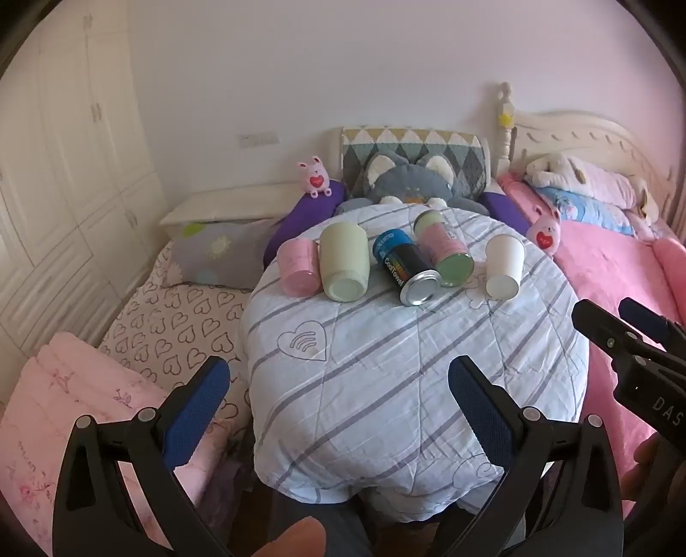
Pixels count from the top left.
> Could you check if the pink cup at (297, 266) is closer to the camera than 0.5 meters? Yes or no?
Yes.
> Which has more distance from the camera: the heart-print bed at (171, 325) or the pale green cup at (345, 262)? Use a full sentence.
Looking at the pale green cup at (345, 262) and the heart-print bed at (171, 325), the one further back is the heart-print bed.
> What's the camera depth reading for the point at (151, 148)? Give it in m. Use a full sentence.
Relative to the camera, the point at (151, 148) sits at a depth of 1.409 meters.
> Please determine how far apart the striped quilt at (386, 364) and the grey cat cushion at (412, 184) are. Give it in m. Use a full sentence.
The distance of the striped quilt at (386, 364) from the grey cat cushion at (412, 184) is about 0.857 meters.
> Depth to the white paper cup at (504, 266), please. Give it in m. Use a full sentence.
The camera sees the white paper cup at (504, 266) at a depth of 0.322 meters.
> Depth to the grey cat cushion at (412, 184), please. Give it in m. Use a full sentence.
From the viewpoint of this photo, the grey cat cushion at (412, 184) is 0.961 meters away.
